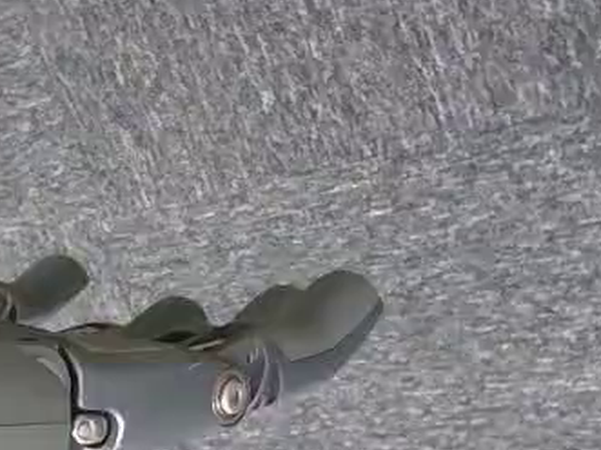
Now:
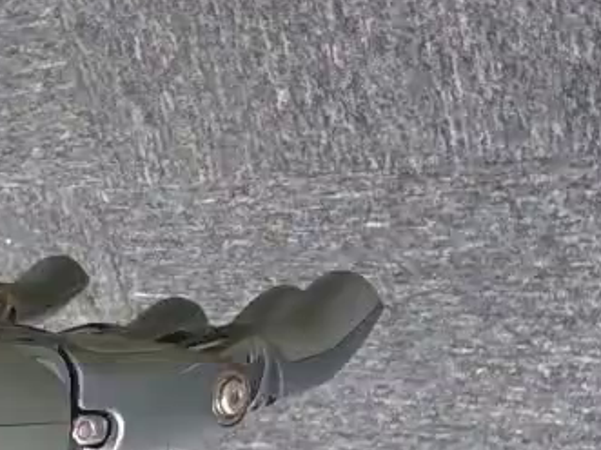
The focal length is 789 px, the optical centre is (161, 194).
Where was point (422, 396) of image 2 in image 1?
[451, 383]
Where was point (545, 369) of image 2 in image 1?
[571, 334]
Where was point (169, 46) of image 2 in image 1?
[149, 65]
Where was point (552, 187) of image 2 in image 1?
[547, 147]
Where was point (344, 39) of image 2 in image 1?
[319, 31]
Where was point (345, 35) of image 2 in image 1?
[320, 27]
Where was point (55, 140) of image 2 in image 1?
[49, 177]
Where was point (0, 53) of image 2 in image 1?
out of view
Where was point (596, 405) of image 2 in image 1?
out of view
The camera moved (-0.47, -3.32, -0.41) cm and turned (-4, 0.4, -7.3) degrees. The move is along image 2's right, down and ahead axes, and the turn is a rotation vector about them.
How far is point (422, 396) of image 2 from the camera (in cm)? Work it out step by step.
Same point in image 1: (451, 383)
Lens distortion: small
Without the rotation = (451, 383) rotated by (4, -0.4, 7.3) degrees = (418, 359)
Shift in y = 359 - 396 = -37 px
Pixels from centre = 359 - 194 = 165 px
Depth = (focal length * move down - pixels from centre * move ahead) / shift = (789 * (-3.32) - 165 * (-0.41)) / (-37) = (-2619.48 - (-67.65)) / (-37) = -2551.83 / (-37) = 69.0 cm
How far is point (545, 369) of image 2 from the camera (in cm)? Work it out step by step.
Same point in image 1: (571, 334)
Lens distortion: small
Without the rotation = (571, 334) rotated by (4, -0.4, 7.3) degrees = (542, 327)
Shift in y = 327 - 369 = -42 px
Pixels from centre = 327 - 194 = 133 px
Depth = (focal length * move down - pixels from centre * move ahead) / shift = (789 * (-3.32) - 133 * (-0.41)) / (-42) = (-2619.48 - (-54.53)) / (-42) = -2564.95 / (-42) = 61.1 cm
